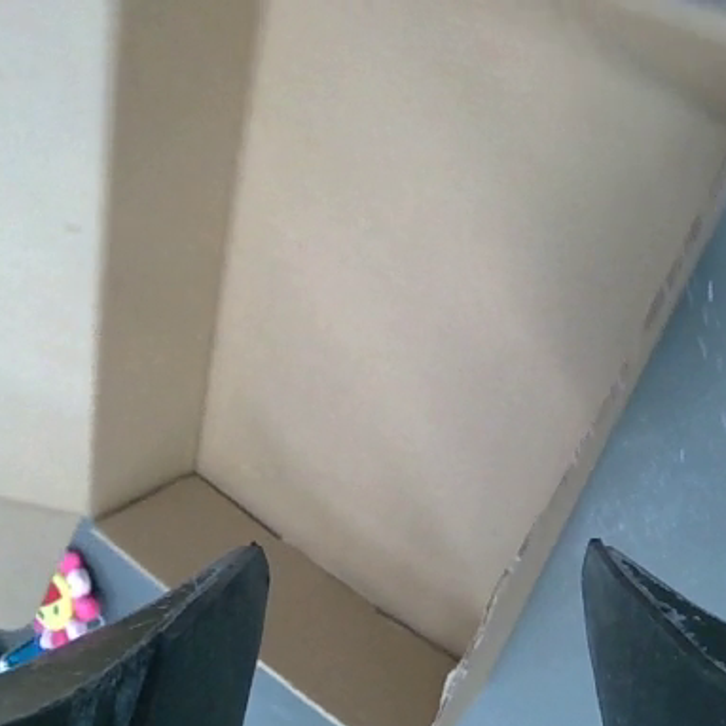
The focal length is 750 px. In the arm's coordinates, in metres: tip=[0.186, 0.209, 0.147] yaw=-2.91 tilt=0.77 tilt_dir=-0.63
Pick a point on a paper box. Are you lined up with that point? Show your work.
Paper box: pixel (311, 279)
Where the gripper would land if it went straight down: (632, 420)
Gap right in the picture: about -0.134 m
Gap up in the picture: about 0.041 m
Picture right, in the arm's axes = (cos(yaw), sin(yaw)) = (cos(-2.91), sin(-2.91)) = (-0.973, -0.230)
Picture up, in the arm's axes = (-sin(yaw), cos(yaw)) = (0.230, -0.973)
Move = gap right * picture right + gap up * picture up = -0.134 * (-0.973, -0.230) + 0.041 * (0.230, -0.973) = (0.140, -0.009) m
Target = tip + move = (0.186, 0.209) + (0.140, -0.009) = (0.326, 0.200) m
Distance to move = sqrt(0.140^2 + (-0.009)^2) = 0.140 m
Lined up (within 0.02 m)? 0.140 >= 0.02, so no
